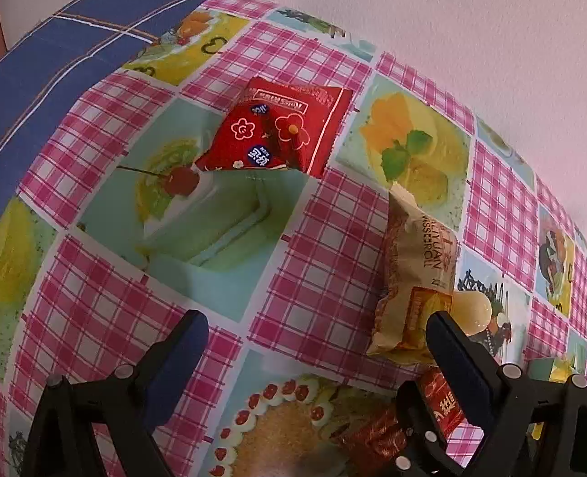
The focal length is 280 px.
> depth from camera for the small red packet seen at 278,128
123 mm
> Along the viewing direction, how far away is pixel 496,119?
232 mm
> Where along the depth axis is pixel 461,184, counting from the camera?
204 mm
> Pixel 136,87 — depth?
163 mm
